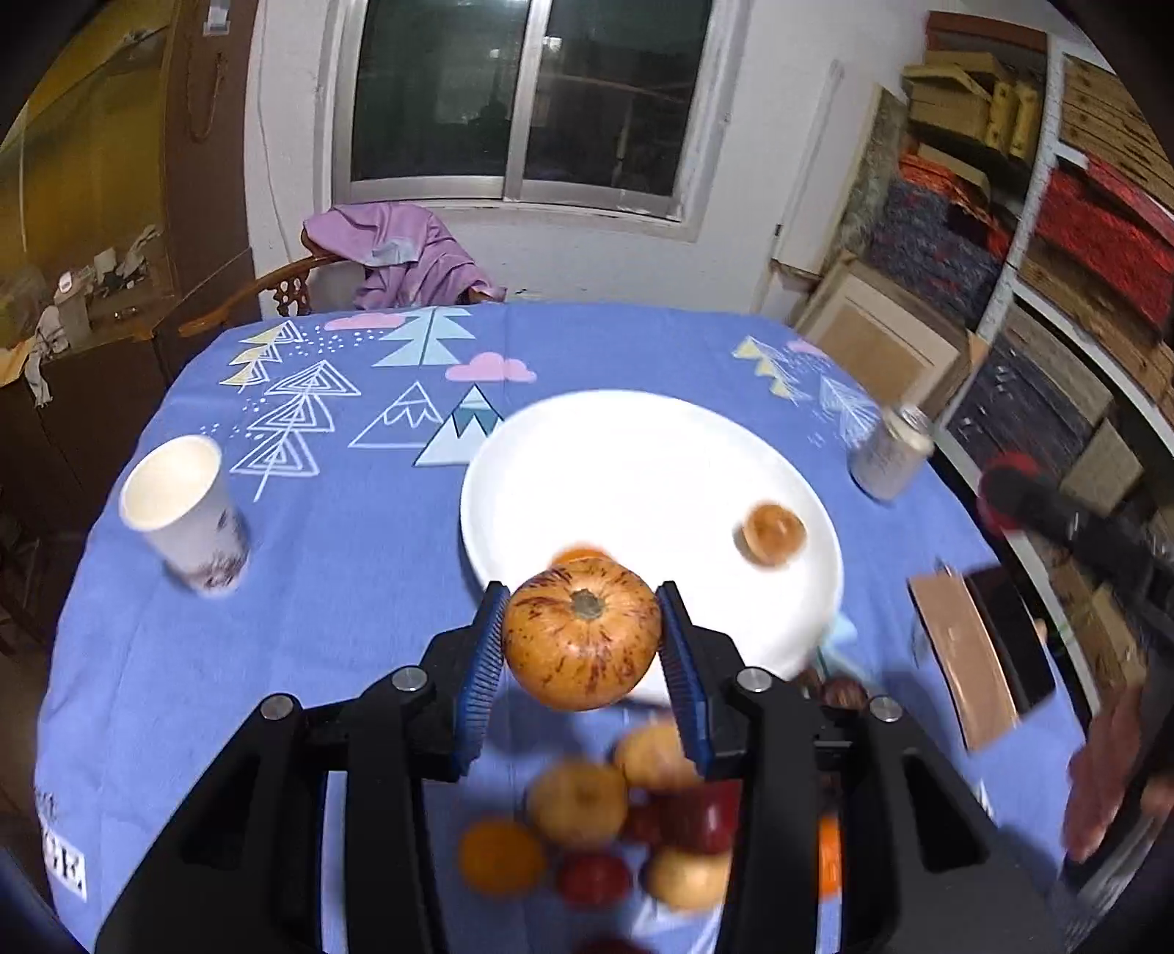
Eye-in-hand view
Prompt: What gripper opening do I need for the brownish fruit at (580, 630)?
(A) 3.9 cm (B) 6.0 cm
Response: A

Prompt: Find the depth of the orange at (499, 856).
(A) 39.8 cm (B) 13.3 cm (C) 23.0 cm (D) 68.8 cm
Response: B

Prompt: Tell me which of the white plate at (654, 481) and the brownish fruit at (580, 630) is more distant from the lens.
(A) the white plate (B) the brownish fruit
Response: A

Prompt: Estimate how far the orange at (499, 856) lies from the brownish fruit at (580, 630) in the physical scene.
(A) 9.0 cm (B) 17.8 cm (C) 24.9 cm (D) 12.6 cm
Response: D

